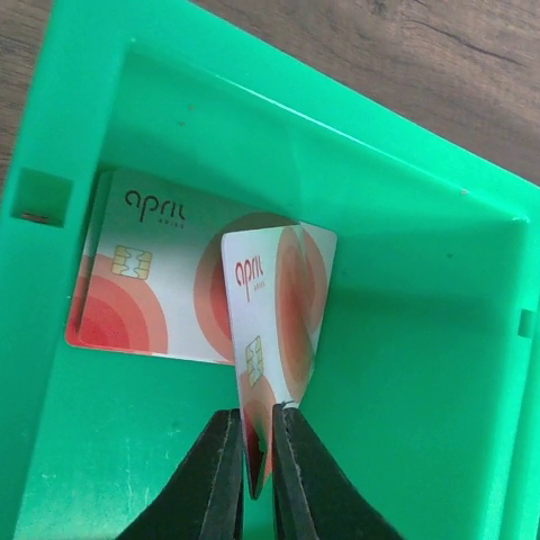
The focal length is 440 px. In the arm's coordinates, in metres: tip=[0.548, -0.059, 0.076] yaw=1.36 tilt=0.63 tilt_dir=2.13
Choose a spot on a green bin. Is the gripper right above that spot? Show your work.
Green bin: at (66, 439)
Where the gripper would land: (175, 376)
Error right in the picture ≈ -0.034 m
Error up in the picture ≈ -0.015 m
Picture right, in the arm's axes = (cos(yaw), sin(yaw)) = (cos(1.36), sin(1.36)) = (0.209, 0.978)
Picture up, in the arm's axes = (-sin(yaw), cos(yaw)) = (-0.978, 0.209)
Move = error right × picture right + error up × picture up = -0.034 × (0.209, 0.978) + (-0.015) × (-0.978, 0.209) = (0.008, -0.036) m
Goal = tip + move = (0.548, -0.059) + (0.008, -0.036) = (0.556, -0.095) m
Length of the move = √(0.008² + (-0.036)²) = 0.037 m
Lined up (within 0.02 m)? 0.037 ≥ 0.02, so no
